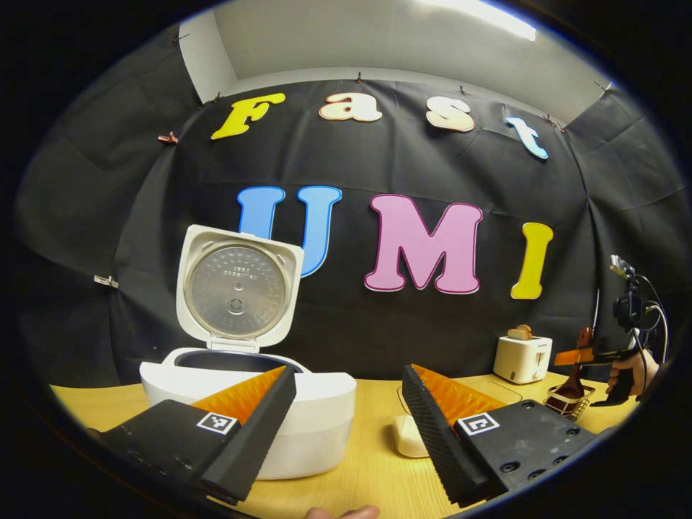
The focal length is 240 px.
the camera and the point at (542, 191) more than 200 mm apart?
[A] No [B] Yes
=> B
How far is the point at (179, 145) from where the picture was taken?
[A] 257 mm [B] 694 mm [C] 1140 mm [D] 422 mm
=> B
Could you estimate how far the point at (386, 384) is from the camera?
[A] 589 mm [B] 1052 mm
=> A
